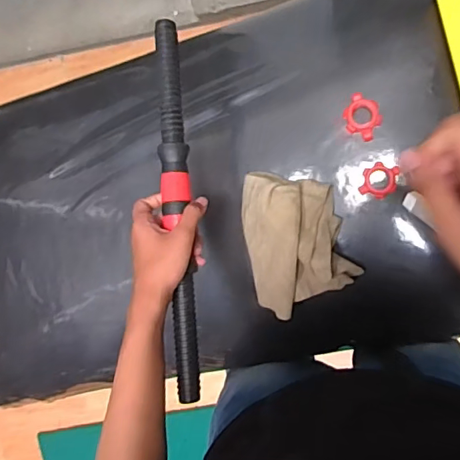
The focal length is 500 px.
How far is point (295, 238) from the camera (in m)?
0.557
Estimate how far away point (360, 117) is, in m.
0.558
